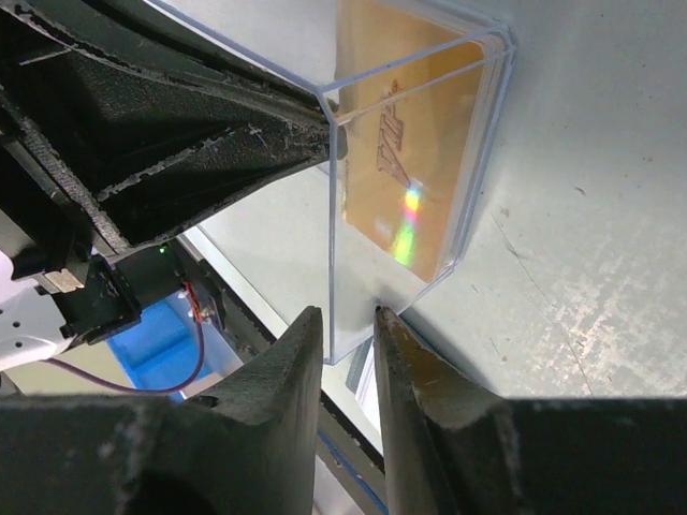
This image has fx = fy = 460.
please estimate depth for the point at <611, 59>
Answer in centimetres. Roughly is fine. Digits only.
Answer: 10
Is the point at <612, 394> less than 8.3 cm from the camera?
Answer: No.
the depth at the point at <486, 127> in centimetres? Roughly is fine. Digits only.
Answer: 13
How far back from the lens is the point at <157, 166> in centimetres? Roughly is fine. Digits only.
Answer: 14
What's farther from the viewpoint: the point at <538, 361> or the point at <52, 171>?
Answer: point at <538, 361>
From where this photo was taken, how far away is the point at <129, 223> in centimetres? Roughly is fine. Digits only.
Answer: 14
